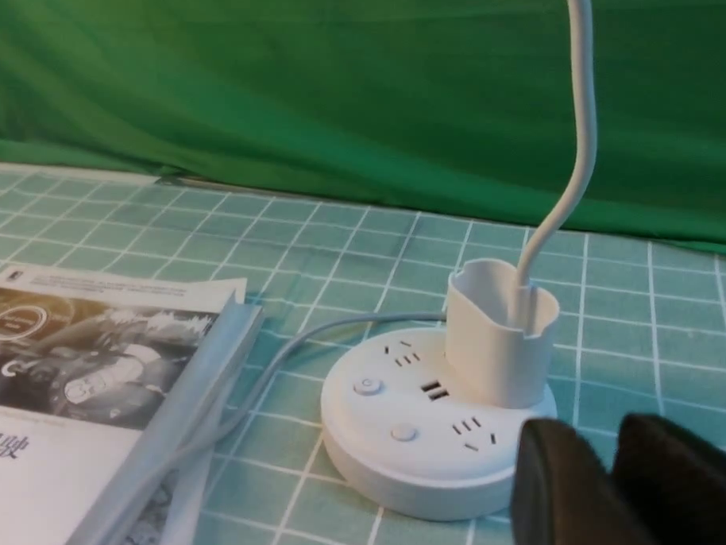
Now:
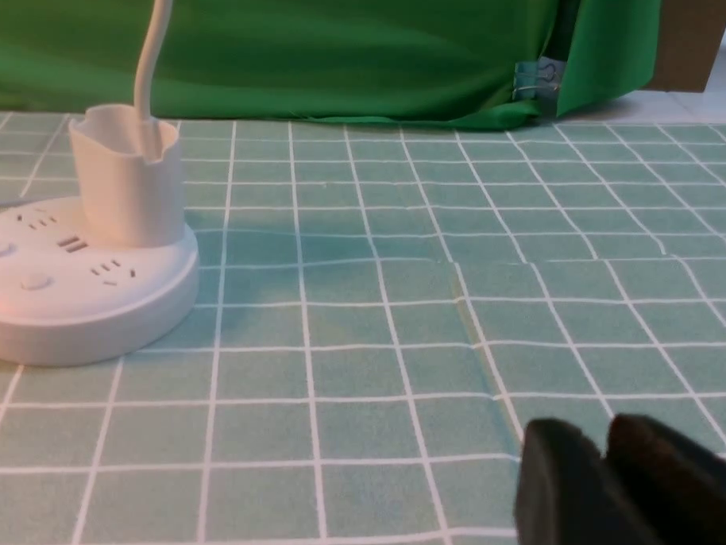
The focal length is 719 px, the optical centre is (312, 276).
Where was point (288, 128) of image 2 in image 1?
[648, 249]
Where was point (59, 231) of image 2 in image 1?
[422, 372]
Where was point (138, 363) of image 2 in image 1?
[488, 533]
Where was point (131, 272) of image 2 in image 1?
[491, 437]
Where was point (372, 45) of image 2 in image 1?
out of view
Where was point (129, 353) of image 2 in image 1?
[479, 518]
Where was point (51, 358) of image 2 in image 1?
[409, 510]
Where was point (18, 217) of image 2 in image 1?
[386, 349]
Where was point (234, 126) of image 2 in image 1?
[586, 241]
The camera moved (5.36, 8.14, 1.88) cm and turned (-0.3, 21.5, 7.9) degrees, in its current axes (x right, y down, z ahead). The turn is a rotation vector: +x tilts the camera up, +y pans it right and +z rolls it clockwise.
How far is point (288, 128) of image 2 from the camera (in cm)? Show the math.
In image 1: (648, 249)
Lens distortion: small
With the camera's turn undone = (648, 249) rotated by (0.3, -21.5, -7.9) degrees = (351, 224)
Shift in y = 224 - 128 = 96 px
Pixels from centre = 224 - 276 = -52 px
Depth = (focal length * move down - pixels from centre * move ahead) / shift = (719 * 8.14 - (-52) * 1.88) / 96 = (5852.66 - (-97.76)) / 96 = 5950.42 / 96 = 62.0 cm
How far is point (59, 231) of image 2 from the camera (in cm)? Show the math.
In image 1: (422, 372)
Lens distortion: small
With the camera's turn undone = (422, 372) rotated by (0.3, -21.5, -7.9) degrees = (162, 372)
Shift in y = 372 - 231 = 141 px
Pixels from centre = 372 - 276 = 96 px
Depth = (focal length * move down - pixels from centre * move ahead) / shift = (719 * 8.14 - 96 * 1.88) / 141 = (5852.66 - 180.48) / 141 = 5672.18 / 141 = 40.2 cm
